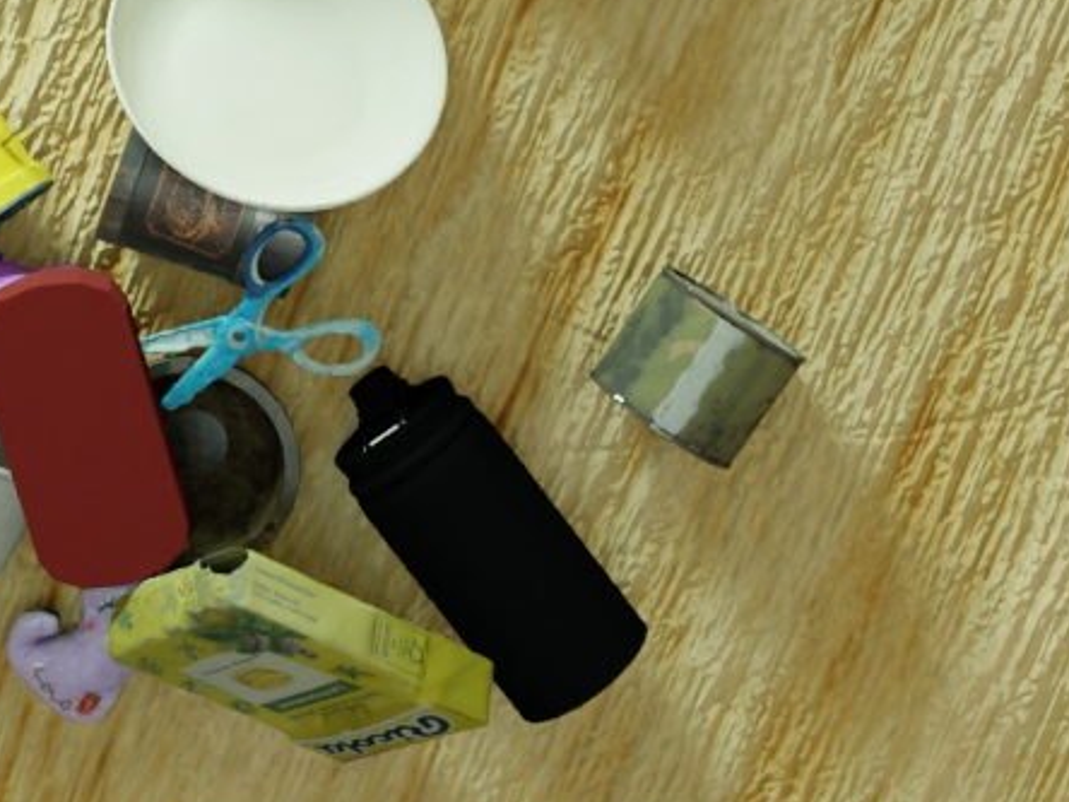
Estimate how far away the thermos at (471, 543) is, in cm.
120.5
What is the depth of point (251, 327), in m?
1.157
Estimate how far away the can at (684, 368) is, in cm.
118.5
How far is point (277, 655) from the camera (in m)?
1.151
